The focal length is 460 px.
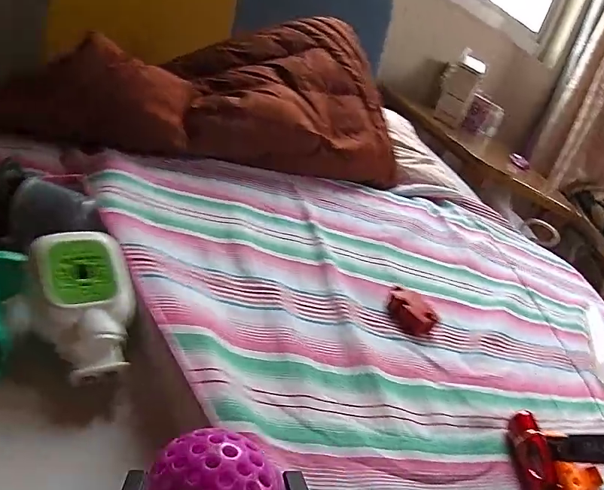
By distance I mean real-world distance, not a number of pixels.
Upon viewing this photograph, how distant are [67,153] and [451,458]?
0.412 meters

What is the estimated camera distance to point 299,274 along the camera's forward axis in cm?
36.9

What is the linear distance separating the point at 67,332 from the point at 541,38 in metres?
2.001

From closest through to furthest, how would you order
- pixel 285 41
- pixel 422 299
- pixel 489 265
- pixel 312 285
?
1. pixel 312 285
2. pixel 422 299
3. pixel 489 265
4. pixel 285 41

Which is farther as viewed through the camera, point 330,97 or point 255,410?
point 330,97

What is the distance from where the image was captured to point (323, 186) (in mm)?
536

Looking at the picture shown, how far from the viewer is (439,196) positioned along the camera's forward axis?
694 mm

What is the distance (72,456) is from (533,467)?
0.971 ft

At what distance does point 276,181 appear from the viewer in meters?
0.494

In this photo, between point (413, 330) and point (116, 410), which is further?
point (413, 330)

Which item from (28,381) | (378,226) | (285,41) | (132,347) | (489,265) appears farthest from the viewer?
(285,41)

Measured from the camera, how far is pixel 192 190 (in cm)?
41.1

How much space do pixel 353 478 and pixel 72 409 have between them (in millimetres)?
149

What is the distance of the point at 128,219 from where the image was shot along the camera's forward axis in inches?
12.71

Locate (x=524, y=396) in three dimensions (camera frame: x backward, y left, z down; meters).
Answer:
(-0.371, -0.208, 0.121)

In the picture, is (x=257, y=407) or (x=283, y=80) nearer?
(x=257, y=407)

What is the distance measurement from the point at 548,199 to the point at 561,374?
0.891m

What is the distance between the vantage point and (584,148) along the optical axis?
1583mm

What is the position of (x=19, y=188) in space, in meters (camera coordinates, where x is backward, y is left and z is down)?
(-0.241, 0.165, -0.043)

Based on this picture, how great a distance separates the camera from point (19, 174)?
0.249m

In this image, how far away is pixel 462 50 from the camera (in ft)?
4.816

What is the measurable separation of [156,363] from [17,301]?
9.5 cm

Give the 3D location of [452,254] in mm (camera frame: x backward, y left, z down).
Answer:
(-541, -181, 4)
